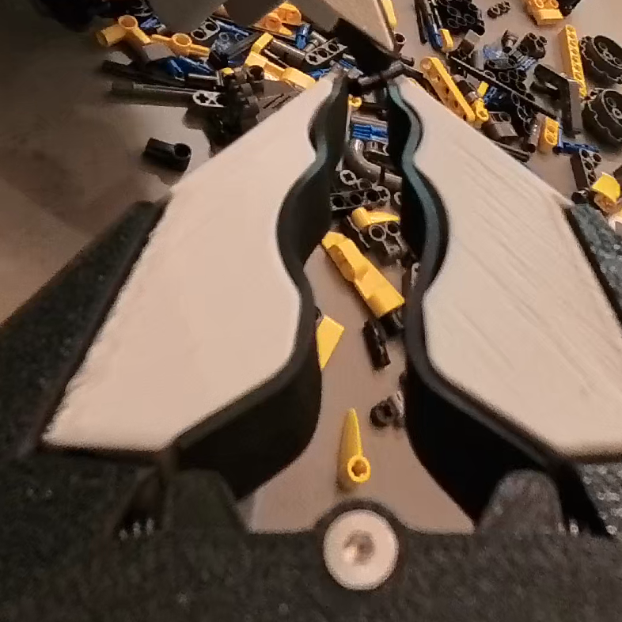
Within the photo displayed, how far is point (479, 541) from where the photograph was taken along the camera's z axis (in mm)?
58

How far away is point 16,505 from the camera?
0.068 metres

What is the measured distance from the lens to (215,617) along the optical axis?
0.057 m

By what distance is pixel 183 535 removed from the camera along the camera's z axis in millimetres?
61

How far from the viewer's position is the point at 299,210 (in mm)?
98
